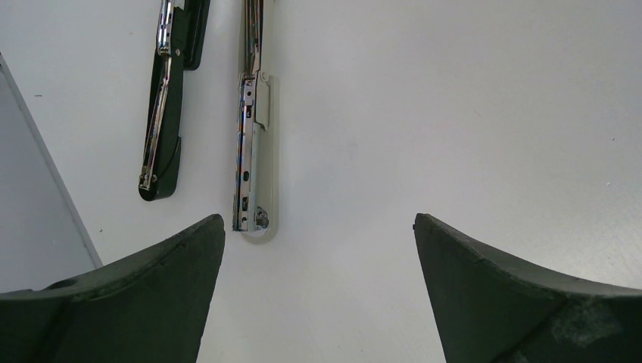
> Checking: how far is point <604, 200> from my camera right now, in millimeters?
224
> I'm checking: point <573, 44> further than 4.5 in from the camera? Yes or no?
Yes
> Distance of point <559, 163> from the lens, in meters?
0.233
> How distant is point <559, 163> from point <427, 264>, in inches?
6.7
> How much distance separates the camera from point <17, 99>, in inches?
17.5
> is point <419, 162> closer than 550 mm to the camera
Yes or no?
Yes
